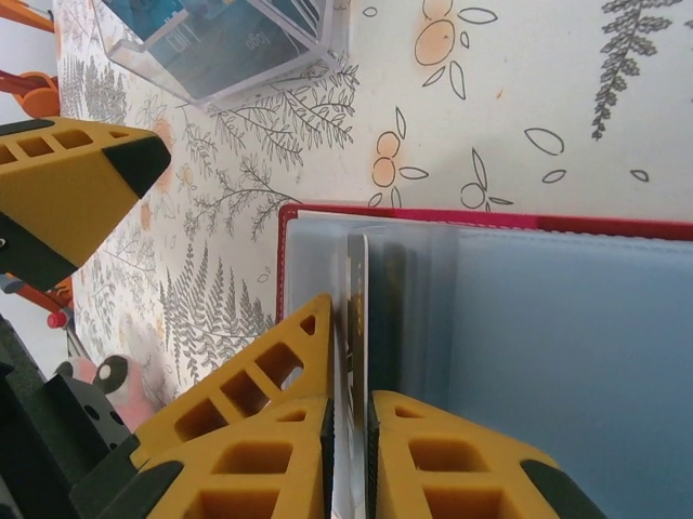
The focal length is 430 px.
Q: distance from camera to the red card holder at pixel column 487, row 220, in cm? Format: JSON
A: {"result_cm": 10.4}
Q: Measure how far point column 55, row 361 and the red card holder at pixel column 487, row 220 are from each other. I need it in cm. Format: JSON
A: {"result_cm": 75.0}
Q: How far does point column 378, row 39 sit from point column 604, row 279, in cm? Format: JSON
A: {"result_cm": 9.1}
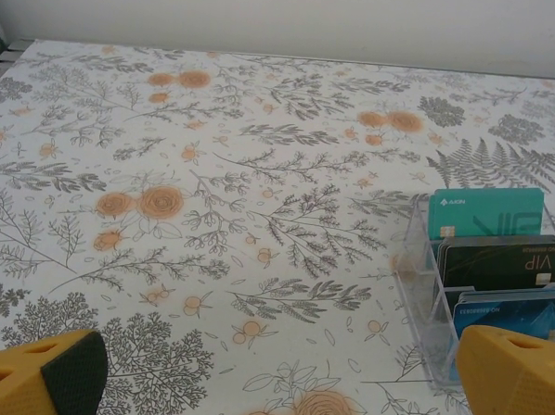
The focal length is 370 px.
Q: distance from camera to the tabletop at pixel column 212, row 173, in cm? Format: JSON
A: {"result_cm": 35.6}
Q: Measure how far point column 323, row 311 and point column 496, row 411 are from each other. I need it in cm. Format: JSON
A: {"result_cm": 19.9}
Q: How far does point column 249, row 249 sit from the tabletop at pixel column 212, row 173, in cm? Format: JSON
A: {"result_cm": 9.5}
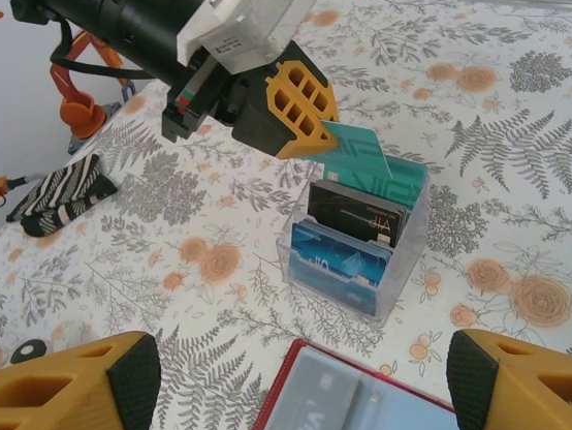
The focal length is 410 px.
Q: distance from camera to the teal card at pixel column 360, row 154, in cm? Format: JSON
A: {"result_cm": 27.9}
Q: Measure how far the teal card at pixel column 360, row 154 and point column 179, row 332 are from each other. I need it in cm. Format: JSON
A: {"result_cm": 25.4}
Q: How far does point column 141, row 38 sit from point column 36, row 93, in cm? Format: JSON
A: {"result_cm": 53.4}
